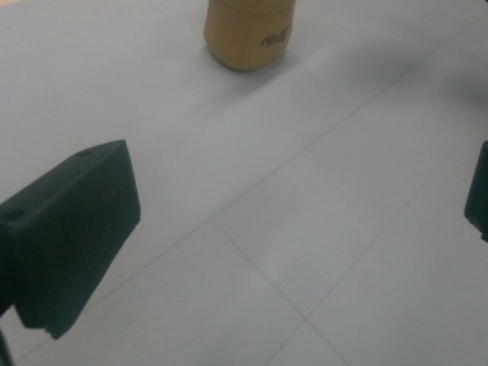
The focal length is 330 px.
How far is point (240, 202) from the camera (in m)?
0.245
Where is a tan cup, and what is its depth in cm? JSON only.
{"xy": [247, 26], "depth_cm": 28.0}
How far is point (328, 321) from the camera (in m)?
0.211
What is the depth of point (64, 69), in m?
0.283
